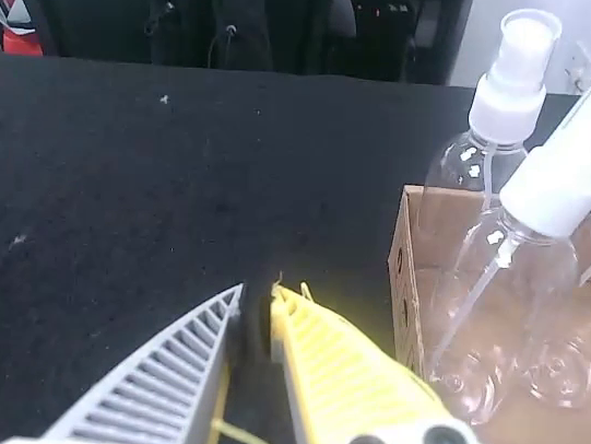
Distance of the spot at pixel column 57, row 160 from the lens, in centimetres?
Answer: approximately 38.3 centimetres
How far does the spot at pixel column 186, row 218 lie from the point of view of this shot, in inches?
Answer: approximately 13.2 inches
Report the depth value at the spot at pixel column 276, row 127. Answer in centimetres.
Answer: approximately 42.4 centimetres
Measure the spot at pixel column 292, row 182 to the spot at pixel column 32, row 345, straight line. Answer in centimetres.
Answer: approximately 19.3 centimetres
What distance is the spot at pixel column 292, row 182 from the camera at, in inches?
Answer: approximately 14.4 inches
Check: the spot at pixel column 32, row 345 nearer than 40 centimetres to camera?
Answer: yes
